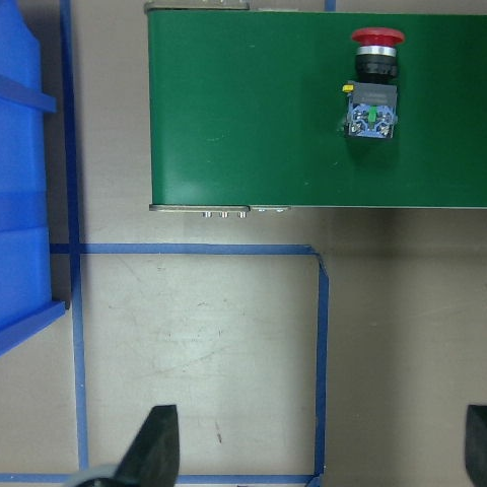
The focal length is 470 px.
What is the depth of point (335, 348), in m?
0.470
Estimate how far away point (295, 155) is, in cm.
37.8
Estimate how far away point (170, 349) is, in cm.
46.7
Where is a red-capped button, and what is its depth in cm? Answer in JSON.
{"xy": [371, 36], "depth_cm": 35.9}
